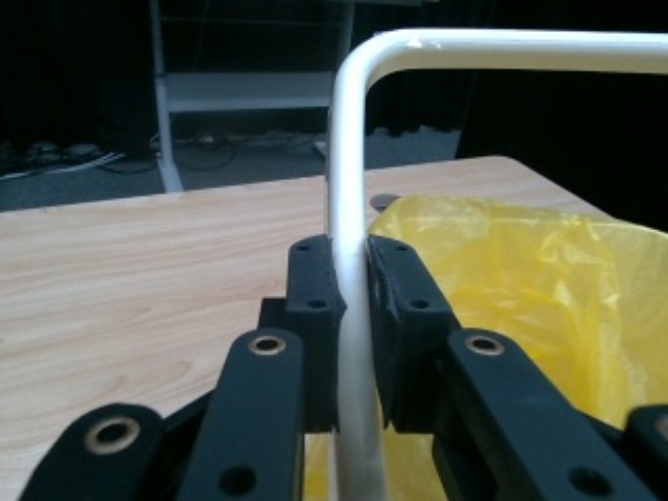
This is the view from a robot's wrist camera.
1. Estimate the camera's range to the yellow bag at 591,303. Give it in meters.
0.21 m
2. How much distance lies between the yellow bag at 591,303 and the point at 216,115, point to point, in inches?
82 in
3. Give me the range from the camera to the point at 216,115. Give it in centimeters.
207 cm
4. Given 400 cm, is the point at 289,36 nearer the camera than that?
yep
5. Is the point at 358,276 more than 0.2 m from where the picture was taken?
nope
